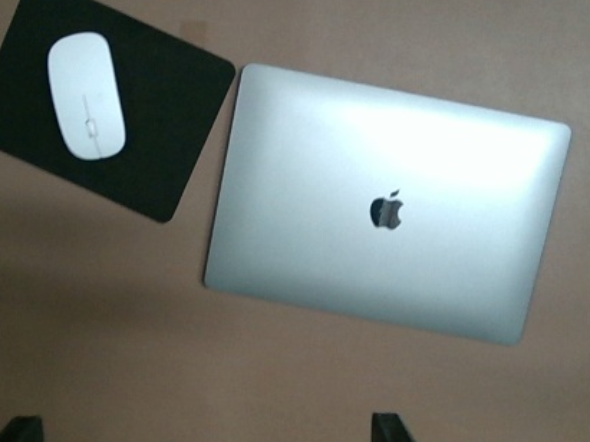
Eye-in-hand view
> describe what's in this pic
A closed silver laptop lies on a brown surface next to a white mouse on a black mouse pad, with two dark gripper tips at the bottom edge.
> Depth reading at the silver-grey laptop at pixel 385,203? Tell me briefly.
It's about 520 millimetres away.
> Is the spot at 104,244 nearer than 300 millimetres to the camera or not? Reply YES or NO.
NO
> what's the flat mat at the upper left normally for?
moving a computer mouse on
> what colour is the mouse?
white
